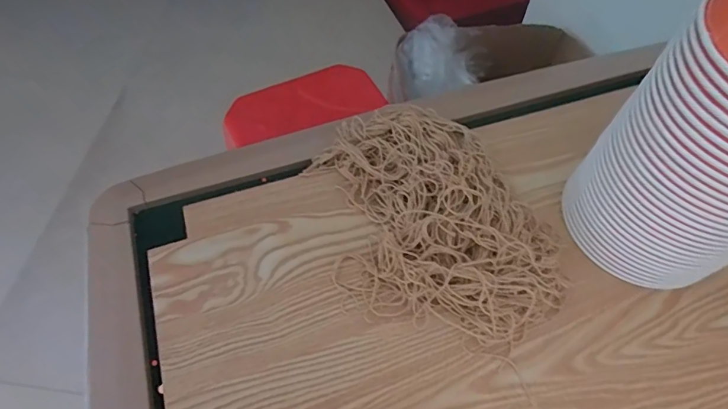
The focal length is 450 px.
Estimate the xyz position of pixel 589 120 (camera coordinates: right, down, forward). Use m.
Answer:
(0.275, -0.103, 0.548)

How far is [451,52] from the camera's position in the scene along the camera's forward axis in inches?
36.23

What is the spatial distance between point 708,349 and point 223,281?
46.9 cm

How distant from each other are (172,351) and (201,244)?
10.9 cm

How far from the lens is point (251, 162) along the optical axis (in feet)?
1.718

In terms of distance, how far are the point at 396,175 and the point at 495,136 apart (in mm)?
151

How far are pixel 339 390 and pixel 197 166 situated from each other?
29.8 cm

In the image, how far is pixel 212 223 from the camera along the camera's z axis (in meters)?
0.479

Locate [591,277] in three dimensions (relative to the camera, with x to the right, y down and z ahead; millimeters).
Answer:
(231, 74, 455)

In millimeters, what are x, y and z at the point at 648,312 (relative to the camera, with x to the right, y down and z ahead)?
(280, 106, 440)

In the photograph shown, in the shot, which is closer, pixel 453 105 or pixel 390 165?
pixel 390 165

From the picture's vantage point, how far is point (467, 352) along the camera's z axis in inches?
16.35

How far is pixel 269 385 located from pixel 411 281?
157 millimetres

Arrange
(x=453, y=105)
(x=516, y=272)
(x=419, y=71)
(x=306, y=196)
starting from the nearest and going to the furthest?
(x=516, y=272) < (x=306, y=196) < (x=453, y=105) < (x=419, y=71)

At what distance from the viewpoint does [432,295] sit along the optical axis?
0.416 m

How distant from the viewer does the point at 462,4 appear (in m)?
1.888

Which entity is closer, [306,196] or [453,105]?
[306,196]

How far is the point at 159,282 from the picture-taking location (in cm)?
44.6

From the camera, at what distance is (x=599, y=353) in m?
0.419

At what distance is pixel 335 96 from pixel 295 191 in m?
0.408

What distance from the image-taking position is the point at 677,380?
1.342ft

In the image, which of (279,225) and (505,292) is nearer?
(505,292)

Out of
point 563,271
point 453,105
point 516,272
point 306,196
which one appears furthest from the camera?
point 453,105
